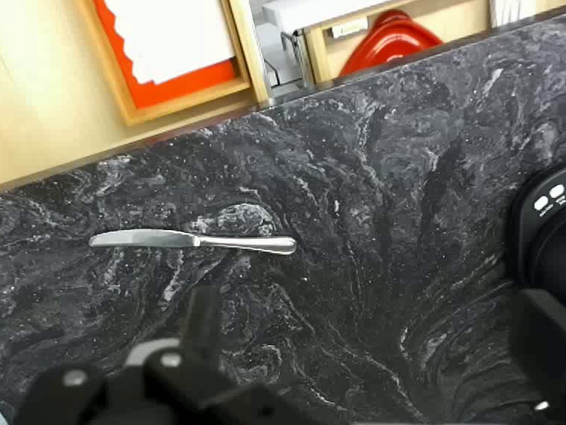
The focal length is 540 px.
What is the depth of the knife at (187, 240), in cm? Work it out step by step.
Real span ≈ 22.5 cm
Edge pixels: (93, 236), (295, 245)
Span in pixels = sqrt((295 - 93)^2 + (245 - 236)^2) = 202 px
Depth = focal length * real span / span in pixels = 540 * 22.5 / 202 = 60.1 cm
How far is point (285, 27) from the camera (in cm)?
58.4
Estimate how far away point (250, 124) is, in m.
0.561
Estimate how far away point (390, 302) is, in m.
0.692
